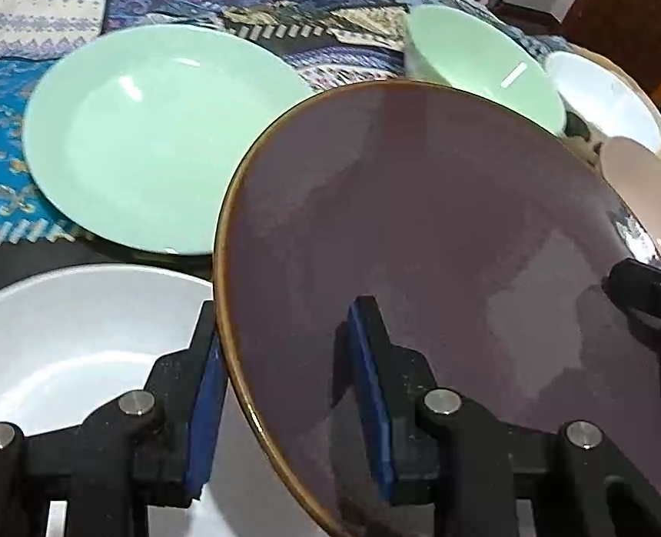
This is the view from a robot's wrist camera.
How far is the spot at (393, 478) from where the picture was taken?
About 7.2 centimetres.
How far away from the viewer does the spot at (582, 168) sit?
That's 19.0 centimetres.
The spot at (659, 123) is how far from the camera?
Maybe 43.9 centimetres.
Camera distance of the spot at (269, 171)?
The camera is 13.1 centimetres from the spot at (269, 171).
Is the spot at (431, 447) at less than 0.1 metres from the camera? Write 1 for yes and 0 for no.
1
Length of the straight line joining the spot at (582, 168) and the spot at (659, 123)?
Around 38.7 centimetres.
